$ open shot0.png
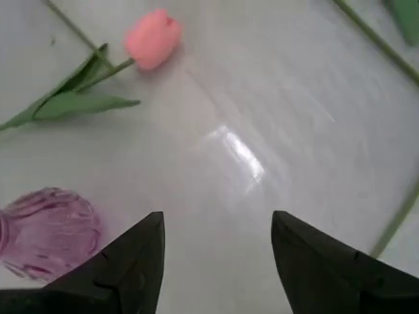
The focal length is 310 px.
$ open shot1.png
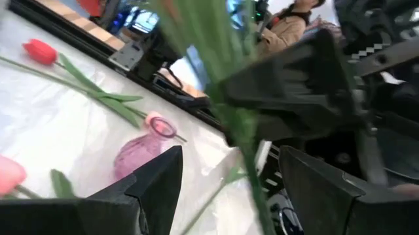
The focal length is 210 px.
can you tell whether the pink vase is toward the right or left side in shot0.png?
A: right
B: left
B
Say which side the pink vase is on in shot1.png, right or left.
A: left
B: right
A
